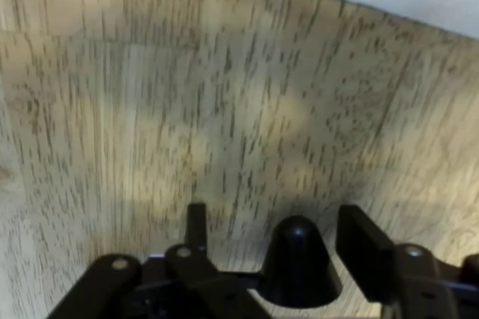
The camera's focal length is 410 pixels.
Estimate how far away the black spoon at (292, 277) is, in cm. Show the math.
Real size ≈ 3.0 cm
Edges: (268, 248), (318, 307)
Size in the image = √((318 − 268)² + (307 − 248)²) = 77 px
Distance = focal length × real size ÷ size in the image = 410 × 3.0 ÷ 77 = 16.0 cm
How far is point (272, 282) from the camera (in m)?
0.165
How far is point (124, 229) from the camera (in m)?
0.173
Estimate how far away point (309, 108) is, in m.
0.141
